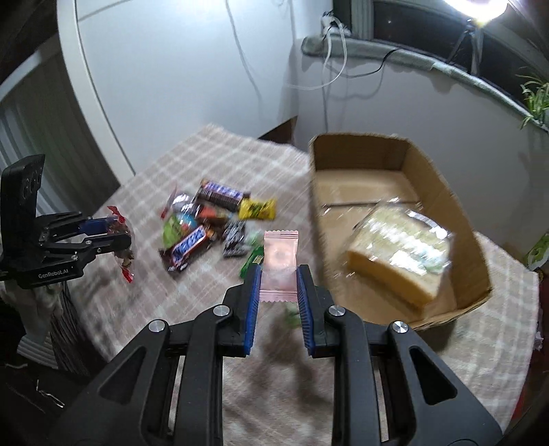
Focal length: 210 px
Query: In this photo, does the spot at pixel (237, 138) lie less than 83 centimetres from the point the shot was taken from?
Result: Yes.
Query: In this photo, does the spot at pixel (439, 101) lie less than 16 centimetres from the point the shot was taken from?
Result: No.
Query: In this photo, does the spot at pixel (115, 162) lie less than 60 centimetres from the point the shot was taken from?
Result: Yes.
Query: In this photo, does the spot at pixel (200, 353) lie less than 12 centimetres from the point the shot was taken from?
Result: Yes.
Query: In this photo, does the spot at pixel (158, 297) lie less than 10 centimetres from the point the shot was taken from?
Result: No.
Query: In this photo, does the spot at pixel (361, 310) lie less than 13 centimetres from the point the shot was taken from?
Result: No.
